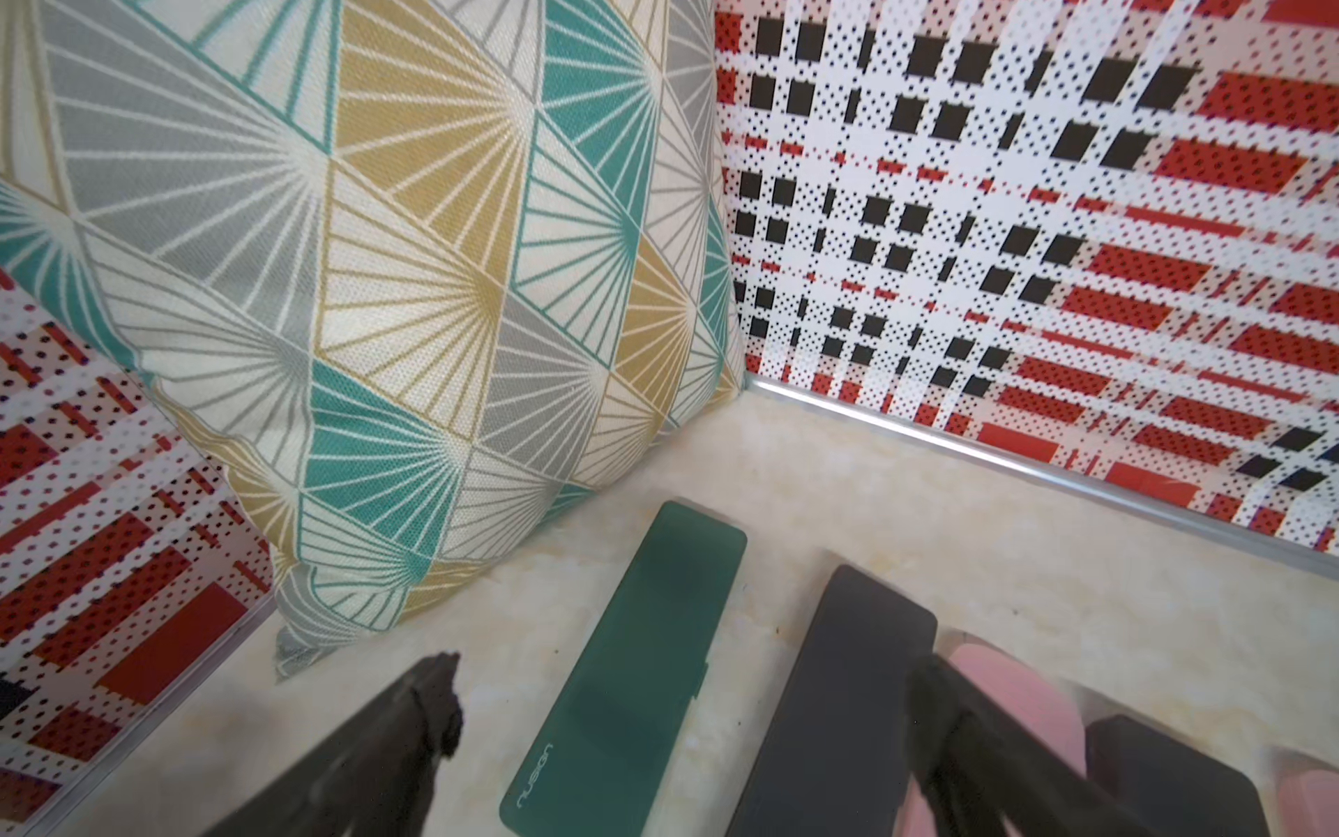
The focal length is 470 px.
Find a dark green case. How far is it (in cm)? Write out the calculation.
Position in the image: (593, 768)
Edge pixels: (580, 657), (685, 712)
Span in pixels = sqrt((685 - 580)^2 + (712 - 657)^2) = 119 px
Physical span: about 6.7 cm
Depth = focal length * physical span / span in pixels = 470 * 6.7 / 119 = 26.5 cm
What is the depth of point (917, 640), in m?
0.290
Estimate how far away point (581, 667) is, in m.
0.273
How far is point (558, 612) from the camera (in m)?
0.319
